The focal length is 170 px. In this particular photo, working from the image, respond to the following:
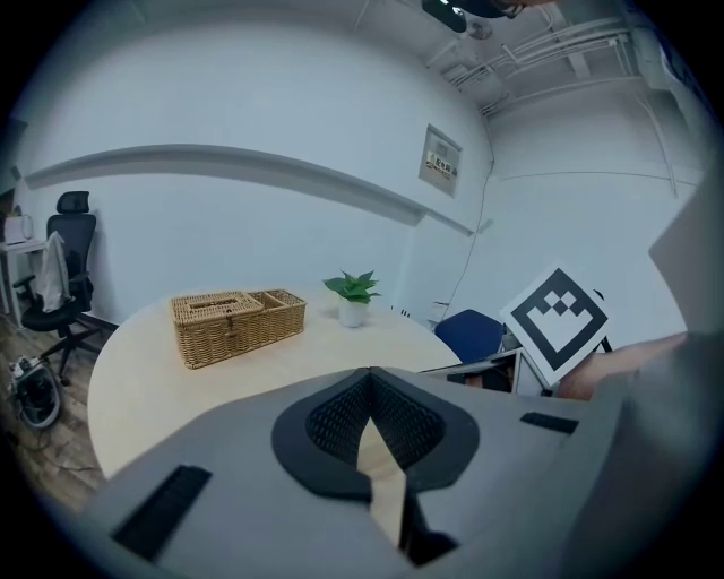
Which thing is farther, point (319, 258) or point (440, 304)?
point (440, 304)

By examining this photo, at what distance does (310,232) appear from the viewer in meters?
1.103

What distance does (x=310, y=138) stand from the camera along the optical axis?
0.812 m

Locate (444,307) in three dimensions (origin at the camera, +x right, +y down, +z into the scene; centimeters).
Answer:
(80.4, 21.0, 163.2)

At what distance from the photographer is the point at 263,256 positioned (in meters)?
1.018

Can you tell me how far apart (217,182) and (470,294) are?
86.48 inches

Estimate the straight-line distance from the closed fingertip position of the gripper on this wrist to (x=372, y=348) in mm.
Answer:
358

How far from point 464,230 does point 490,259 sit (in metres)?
0.381

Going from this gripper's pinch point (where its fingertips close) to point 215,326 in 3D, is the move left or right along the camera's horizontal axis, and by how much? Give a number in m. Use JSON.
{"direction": "left", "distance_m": 0.265}

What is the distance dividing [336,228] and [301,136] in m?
0.642

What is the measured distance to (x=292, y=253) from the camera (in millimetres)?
1091

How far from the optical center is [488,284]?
4.483ft

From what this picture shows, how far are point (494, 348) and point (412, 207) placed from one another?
1.181 meters

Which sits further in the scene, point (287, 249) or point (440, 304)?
point (440, 304)

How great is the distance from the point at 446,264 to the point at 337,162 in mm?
1239

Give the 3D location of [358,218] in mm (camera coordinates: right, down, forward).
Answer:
(-46, -496, 1205)

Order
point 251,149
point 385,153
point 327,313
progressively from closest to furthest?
point 327,313, point 251,149, point 385,153

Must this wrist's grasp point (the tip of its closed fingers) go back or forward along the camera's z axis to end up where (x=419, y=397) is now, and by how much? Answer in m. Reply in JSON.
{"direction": "back", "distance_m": 0.040}

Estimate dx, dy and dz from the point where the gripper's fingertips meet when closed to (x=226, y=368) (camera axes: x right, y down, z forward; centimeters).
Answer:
(-26.1, 9.8, 13.7)

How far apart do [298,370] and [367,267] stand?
108.6 cm

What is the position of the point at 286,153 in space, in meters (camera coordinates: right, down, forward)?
(-0.449, -0.772, 0.792)

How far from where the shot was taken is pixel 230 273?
956 millimetres

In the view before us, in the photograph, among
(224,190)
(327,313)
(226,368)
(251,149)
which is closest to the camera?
(226,368)

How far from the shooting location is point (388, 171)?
1.048m

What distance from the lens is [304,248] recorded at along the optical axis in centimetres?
111.5

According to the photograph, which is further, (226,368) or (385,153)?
(385,153)

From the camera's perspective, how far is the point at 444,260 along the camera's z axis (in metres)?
1.493
